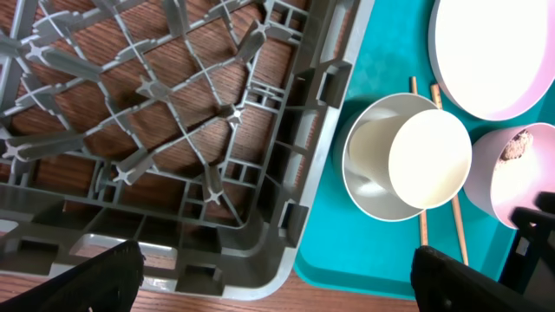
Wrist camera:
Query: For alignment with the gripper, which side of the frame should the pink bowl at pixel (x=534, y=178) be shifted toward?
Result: Left
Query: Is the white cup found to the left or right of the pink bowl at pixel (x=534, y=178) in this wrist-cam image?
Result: Left
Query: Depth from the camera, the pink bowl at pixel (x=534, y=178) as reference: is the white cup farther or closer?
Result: Closer
